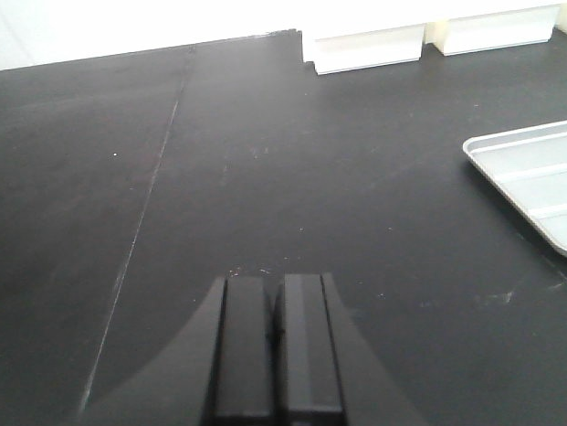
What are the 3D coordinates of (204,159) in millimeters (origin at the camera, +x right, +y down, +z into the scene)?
(-77, -53, 441)

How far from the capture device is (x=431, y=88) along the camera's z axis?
19.63 inches

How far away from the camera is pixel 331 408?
0.074 metres

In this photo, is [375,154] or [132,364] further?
[375,154]

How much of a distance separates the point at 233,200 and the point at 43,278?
0.508 ft

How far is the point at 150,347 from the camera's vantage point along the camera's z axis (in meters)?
0.276

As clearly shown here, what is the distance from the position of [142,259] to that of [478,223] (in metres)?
0.245

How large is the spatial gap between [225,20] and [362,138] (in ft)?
1.352

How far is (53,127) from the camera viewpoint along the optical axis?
54.5 centimetres

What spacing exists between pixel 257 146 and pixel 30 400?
28.2 centimetres

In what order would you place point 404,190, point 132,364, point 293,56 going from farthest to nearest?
point 293,56 > point 404,190 > point 132,364

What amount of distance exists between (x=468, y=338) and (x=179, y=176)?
0.918 ft

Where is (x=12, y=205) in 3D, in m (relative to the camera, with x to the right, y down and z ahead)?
(-0.253, -0.007, 0.419)

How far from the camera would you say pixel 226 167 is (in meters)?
0.425

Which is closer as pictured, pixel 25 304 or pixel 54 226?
pixel 25 304

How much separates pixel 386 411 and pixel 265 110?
0.467m

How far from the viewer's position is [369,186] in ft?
1.229

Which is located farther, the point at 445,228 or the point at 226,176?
the point at 226,176

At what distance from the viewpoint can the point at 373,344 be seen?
0.260 m

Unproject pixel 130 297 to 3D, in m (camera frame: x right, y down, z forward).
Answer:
(-0.105, 0.058, 0.309)

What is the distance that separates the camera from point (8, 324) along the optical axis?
304mm

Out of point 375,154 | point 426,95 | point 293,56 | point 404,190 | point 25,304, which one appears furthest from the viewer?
point 293,56

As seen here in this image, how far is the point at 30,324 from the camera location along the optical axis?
301mm
